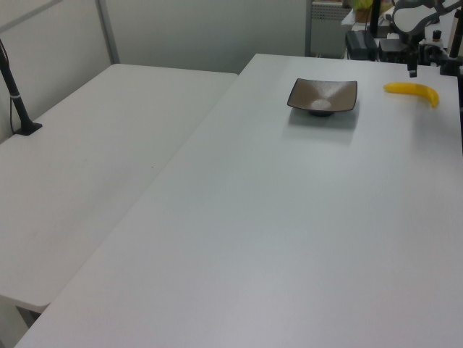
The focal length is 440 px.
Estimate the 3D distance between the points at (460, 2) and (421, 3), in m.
0.10
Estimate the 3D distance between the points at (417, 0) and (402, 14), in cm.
4.9
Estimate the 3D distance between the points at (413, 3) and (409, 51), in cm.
25.5
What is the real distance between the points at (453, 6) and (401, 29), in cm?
16.1
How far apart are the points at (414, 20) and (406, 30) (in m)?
0.04
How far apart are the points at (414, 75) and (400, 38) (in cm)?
13.0
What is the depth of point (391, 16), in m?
1.35
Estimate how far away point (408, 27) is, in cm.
118.1
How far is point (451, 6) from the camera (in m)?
1.06
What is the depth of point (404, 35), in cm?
134.3
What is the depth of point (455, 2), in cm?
104.6
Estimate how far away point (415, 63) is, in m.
1.36
